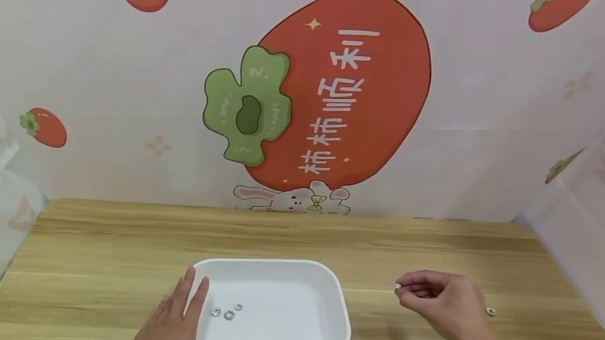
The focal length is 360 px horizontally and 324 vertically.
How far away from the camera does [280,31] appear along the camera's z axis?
0.461m

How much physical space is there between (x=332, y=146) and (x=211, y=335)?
0.389m

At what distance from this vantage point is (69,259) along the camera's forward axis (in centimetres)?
57.3

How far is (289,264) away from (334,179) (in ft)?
0.663

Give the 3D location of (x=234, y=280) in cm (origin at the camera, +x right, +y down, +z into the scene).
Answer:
(-11.1, 19.9, 57.9)

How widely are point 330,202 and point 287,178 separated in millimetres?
125

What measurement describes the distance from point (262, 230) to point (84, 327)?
0.347 m

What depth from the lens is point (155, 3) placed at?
0.400 metres

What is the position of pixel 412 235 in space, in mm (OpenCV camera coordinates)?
(216, 145, 769)

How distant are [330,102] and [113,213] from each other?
48.3cm

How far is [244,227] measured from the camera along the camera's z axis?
706 millimetres

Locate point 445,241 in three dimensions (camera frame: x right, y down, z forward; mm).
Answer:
(277, 159, 773)

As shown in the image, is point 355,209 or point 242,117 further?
point 355,209

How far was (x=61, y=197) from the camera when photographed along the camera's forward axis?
68.7 cm

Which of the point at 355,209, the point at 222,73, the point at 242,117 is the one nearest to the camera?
the point at 222,73

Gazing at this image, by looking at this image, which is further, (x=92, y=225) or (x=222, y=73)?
(x=92, y=225)

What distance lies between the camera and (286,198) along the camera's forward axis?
0.718 meters

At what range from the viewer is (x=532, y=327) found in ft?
2.159

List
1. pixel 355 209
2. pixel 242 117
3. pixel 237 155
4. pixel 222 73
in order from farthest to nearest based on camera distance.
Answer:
pixel 355 209
pixel 237 155
pixel 242 117
pixel 222 73

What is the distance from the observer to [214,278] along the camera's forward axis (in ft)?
1.887

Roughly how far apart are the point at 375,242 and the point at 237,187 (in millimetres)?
290

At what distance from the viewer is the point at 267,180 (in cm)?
66.9

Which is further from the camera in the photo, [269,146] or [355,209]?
[355,209]
